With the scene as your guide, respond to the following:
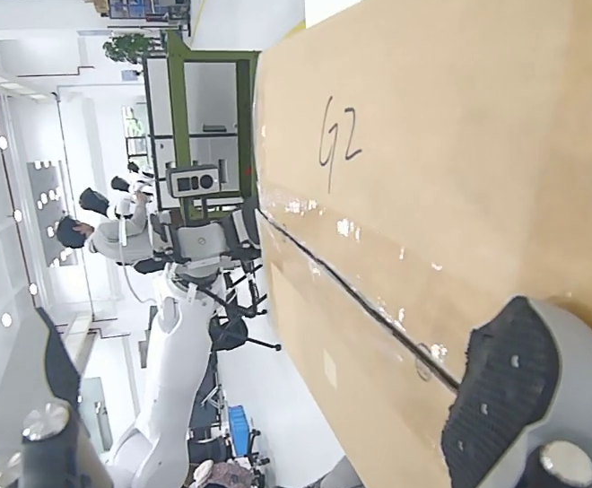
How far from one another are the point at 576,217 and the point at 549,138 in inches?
0.78

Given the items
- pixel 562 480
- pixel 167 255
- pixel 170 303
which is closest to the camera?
pixel 562 480

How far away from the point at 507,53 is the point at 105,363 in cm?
658.6

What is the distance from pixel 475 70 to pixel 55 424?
0.136 meters

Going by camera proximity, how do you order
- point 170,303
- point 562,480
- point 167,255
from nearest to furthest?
point 562,480 < point 167,255 < point 170,303

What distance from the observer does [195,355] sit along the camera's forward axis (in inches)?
23.87

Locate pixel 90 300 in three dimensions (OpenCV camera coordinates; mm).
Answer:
(-2996, 841, 6015)

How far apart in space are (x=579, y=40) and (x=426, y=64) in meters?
0.058

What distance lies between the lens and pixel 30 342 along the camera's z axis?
0.317 ft

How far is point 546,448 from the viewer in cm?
6.6

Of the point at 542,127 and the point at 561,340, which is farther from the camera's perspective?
the point at 542,127

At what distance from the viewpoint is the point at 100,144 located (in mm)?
6140

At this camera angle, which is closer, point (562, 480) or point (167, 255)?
point (562, 480)

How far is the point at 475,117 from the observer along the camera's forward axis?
0.124 meters

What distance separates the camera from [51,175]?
618.5 cm

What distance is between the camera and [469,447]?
79 millimetres

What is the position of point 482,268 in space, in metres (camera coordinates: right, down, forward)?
(0.053, 0.007, 0.122)

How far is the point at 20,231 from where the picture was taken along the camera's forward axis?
6.233 meters

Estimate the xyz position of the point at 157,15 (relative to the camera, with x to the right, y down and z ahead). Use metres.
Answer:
(-1.670, -2.716, 5.281)

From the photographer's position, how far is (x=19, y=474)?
0.230ft

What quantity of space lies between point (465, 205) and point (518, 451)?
7.6 cm

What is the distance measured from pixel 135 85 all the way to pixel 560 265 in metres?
6.661
